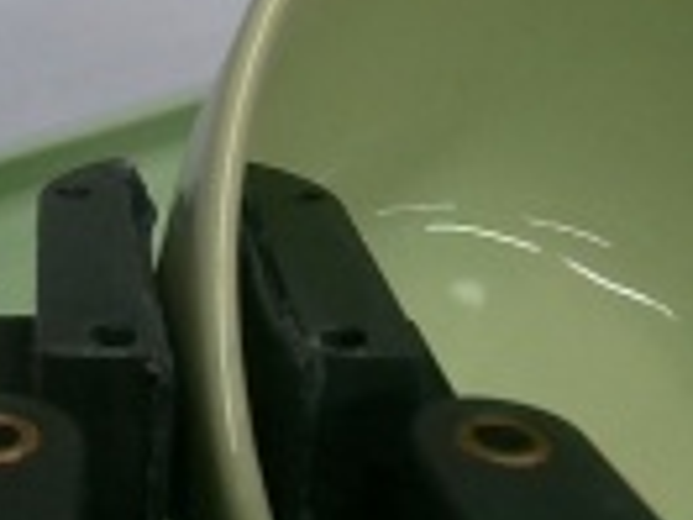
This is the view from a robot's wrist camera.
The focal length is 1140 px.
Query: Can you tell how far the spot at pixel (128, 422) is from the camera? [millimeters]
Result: 73 millimetres
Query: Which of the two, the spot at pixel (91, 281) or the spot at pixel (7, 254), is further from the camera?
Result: the spot at pixel (7, 254)
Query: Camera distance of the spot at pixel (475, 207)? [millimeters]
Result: 162 millimetres
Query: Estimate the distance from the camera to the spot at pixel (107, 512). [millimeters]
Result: 74 millimetres
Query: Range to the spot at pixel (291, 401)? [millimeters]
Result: 76 millimetres
